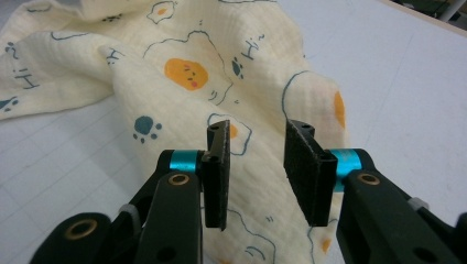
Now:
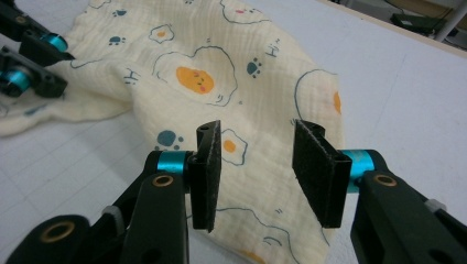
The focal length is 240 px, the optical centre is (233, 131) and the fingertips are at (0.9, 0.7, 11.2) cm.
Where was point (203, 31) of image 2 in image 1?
[197, 10]
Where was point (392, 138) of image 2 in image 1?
[397, 123]
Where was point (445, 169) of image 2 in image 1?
[451, 156]
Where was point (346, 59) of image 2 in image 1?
[349, 40]
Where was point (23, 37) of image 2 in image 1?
out of view
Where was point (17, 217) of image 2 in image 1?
out of view
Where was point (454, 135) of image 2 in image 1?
[461, 121]
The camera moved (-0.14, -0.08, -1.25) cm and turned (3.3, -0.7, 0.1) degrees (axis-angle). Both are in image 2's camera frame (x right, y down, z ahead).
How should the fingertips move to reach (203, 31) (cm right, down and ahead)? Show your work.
Same point in image 1: (197, 10)
Lens distortion: small
Without the rotation = (197, 10) rotated by (-3.3, 0.7, -0.1) degrees = (201, 27)
Disparity in y = 27 − 31 = -4 px, too small to triangulate
Estimated depth ≈ 22.6 cm
Right of the camera = (x − centre x) × depth / focal length = (203 − 233) × 22.6 / 240 = -2.8 cm
Down from the camera = (y − centre y) × depth / focal length = (31 − 131) × 22.6 / 240 = -9.4 cm
From the fingertips = (right, down, depth) − fingertips = (-2.8, -9.4, 22.6) − (0.9, 0.7, 11.2) = (-3.7, -10.1, 11.4) cm
Between the fingers? no
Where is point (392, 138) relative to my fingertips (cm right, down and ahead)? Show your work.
Same point in image 1: (397, 123)
Lens distortion: small
Without the rotation = (397, 123) rotated by (-3.3, 0.7, -0.1) degrees = (401, 137)
Disparity in x = 401 − 392 = 9 px, too small to triangulate
Estimated depth ≈ 19.8 cm
Right of the camera ≈ 13.3 cm
Down from the camera ≈ 0.5 cm
From the fingertips = (right, down, depth) − fingertips = (13.3, 0.5, 19.8) − (0.9, 0.7, 11.2) = (12.4, -0.2, 8.6) cm
Between the fingers? no
